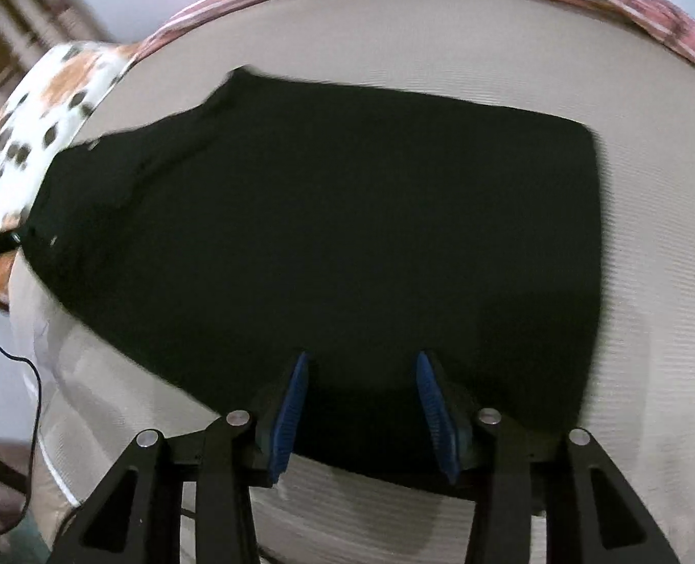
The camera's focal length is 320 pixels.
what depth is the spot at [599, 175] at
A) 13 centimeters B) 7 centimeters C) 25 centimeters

A) 13 centimeters

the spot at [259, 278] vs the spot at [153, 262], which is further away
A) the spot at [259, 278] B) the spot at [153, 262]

B) the spot at [153, 262]

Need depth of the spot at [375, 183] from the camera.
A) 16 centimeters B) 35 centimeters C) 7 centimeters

A) 16 centimeters

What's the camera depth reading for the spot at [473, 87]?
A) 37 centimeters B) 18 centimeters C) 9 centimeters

B) 18 centimeters

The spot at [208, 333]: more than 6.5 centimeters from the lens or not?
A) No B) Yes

B) Yes

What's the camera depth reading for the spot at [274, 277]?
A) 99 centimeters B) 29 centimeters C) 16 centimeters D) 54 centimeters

C) 16 centimeters

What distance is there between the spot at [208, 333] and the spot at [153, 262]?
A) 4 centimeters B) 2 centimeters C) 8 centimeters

C) 8 centimeters

